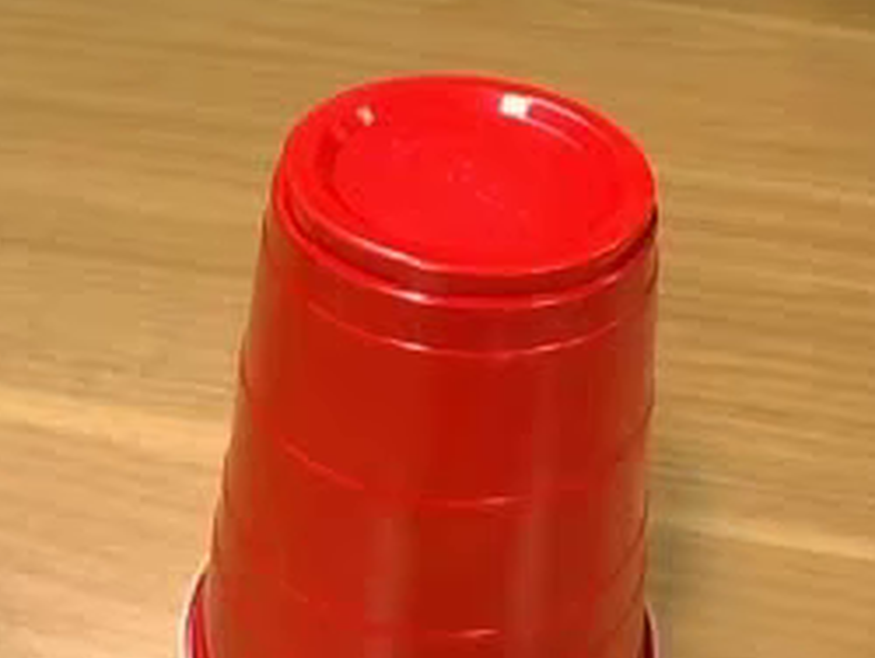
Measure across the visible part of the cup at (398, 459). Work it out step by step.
Real span ≈ 7.0 cm
Edge pixels: (230, 458), (647, 461)
Span in pixels = sqrt((647 - 230)^2 + (461 - 458)^2) = 417 px
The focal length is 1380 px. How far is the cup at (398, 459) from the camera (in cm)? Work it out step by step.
Distance = focal length * real span / span in pixels = 1380 * 7.0 / 417 = 23.2 cm
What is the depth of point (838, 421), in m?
0.353
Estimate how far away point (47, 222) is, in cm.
38.6
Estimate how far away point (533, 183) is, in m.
0.221
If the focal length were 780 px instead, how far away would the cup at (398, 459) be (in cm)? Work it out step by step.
Distance = focal length * real span / span in pixels = 780 * 7.0 / 417 = 13.1 cm
